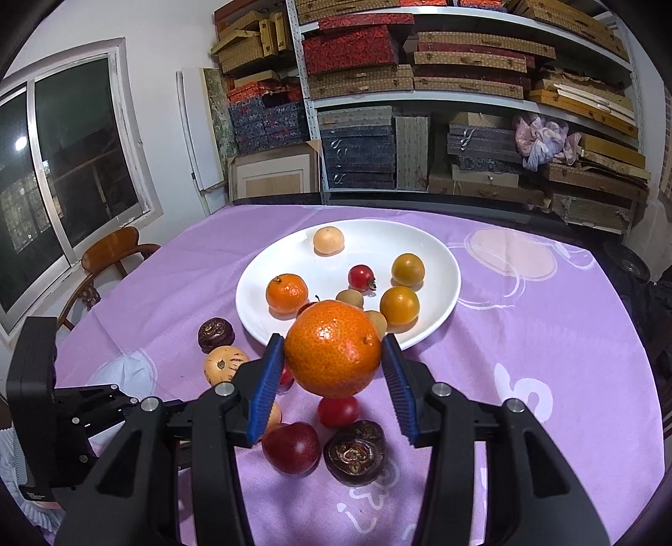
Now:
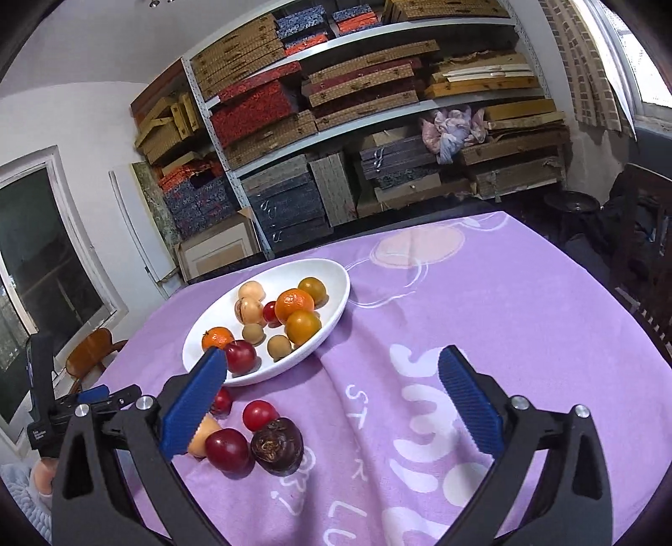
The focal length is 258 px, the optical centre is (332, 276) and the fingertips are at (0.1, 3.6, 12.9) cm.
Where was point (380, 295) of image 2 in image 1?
[481, 297]
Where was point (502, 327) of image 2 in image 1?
[579, 379]
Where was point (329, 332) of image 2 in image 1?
[437, 328]
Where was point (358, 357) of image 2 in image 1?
[459, 366]
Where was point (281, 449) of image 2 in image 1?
[368, 463]
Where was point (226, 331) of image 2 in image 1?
[302, 282]
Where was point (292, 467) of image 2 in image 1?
[370, 480]
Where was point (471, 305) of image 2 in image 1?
[560, 345]
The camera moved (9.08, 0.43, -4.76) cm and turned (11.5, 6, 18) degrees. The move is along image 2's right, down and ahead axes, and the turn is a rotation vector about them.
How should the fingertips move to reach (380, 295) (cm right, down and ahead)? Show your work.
In image 1: (481, 297)
Lens distortion: too large to triangulate
Depth by eye: about 32.3 cm
Right of the camera = (x - centre x) * depth / focal length = (380 - 332) * 32.3 / 258 = 6.0 cm
Down from the camera = (y - centre y) * depth / focal length = (295 - 276) * 32.3 / 258 = 2.4 cm
From the fingertips = (right, down, depth) - fingertips = (6.0, 2.4, 32.3) - (0.1, 3.6, 12.9) = (5.9, -1.2, 19.4) cm
Would the fingertips close on that exact spot? no
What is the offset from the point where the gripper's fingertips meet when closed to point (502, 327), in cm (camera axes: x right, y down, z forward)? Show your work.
In image 1: (579, 379)
Lens distortion: too large to triangulate
Depth by eye: about 20.5 cm
Right of the camera: about 16.2 cm
Down from the camera: about 4.9 cm
From the fingertips = (right, down, depth) - fingertips = (16.2, 4.9, 20.5) - (0.1, 3.6, 12.9) = (16.1, 1.3, 7.6) cm
Would the fingertips close on that exact spot? no
